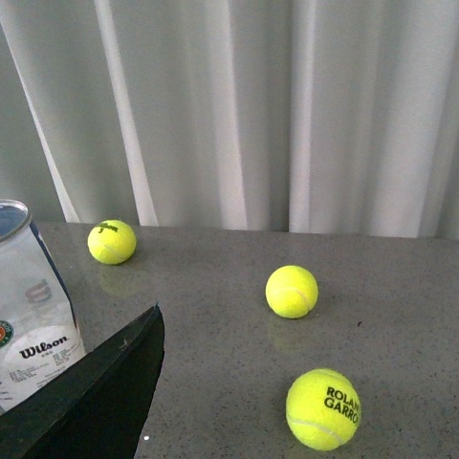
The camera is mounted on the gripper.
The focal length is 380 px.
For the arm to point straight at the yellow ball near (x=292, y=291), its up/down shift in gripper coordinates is 8.8 in down.
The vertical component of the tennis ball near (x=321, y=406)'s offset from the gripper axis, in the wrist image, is 8.6 in down.
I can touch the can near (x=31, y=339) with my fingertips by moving 7.4 in to the left, 5.1 in down and 4.6 in forward.
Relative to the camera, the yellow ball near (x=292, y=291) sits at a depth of 18.3 in.
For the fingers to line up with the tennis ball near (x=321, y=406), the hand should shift 0.9 in to the right.
